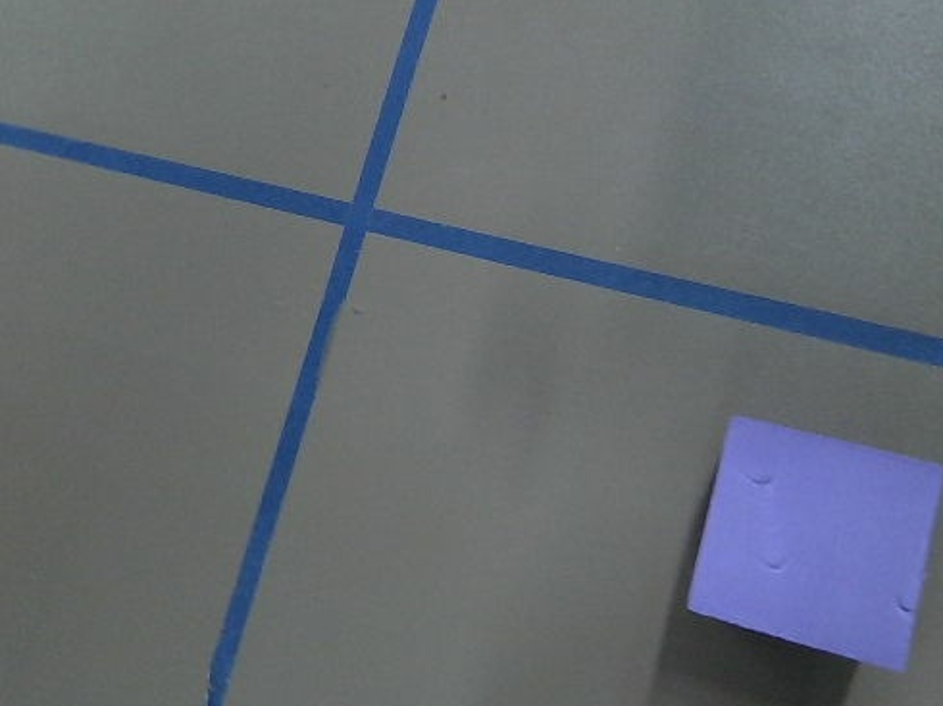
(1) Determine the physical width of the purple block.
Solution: 0.061 meters.
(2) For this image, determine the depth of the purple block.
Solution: 0.259 meters.
